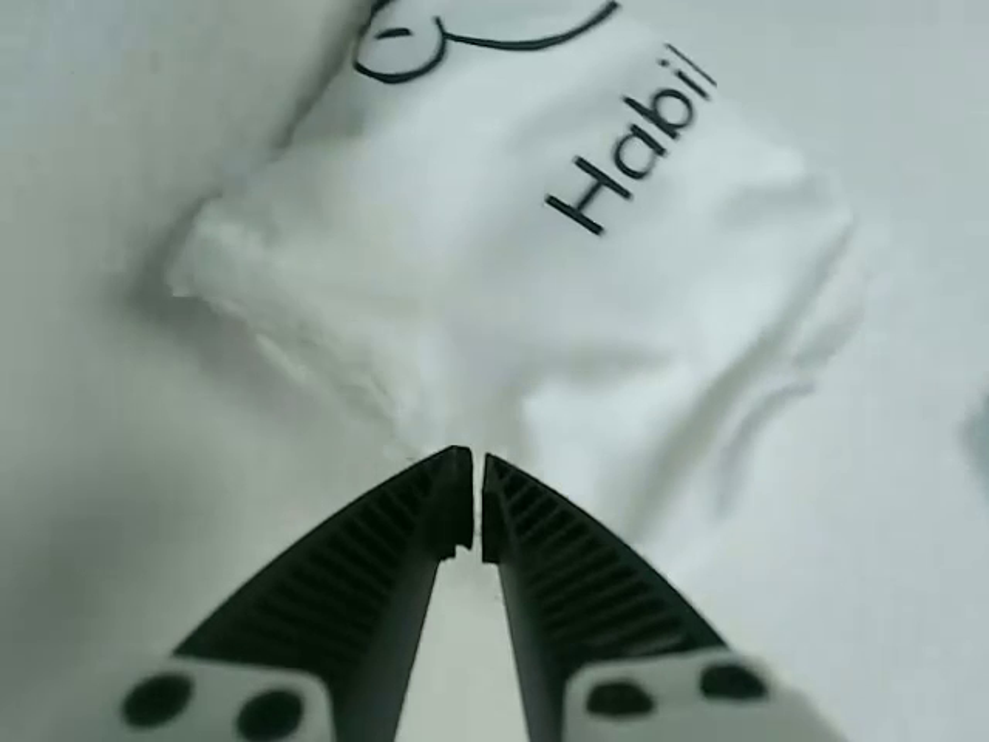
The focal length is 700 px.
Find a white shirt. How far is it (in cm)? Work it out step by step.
Location: (587, 309)
Edge pixels: (320, 93), (765, 421)
Size in the image = sqrt((765 - 320)^2 + (421 - 93)^2) = 553 px
Real size ≈ 17.3 cm
Distance = focal length * real size / size in the image = 700 * 17.3 / 553 = 21.9 cm
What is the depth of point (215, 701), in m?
0.072
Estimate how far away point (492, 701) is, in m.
0.213
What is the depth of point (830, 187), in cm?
23.3
